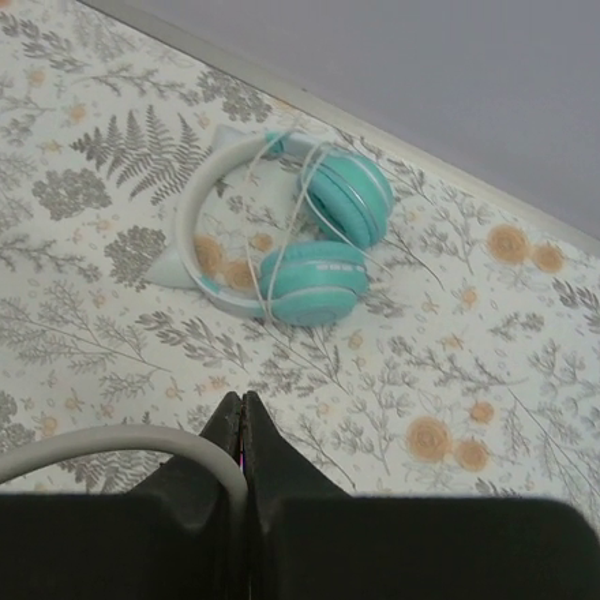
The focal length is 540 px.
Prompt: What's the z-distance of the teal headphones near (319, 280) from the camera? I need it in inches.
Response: about 16.5 in

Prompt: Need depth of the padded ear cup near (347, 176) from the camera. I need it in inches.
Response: about 17.0 in

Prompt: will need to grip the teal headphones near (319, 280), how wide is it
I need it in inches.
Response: about 6.8 in

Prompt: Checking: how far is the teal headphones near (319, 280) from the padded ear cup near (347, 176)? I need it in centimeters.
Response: about 9.0 cm

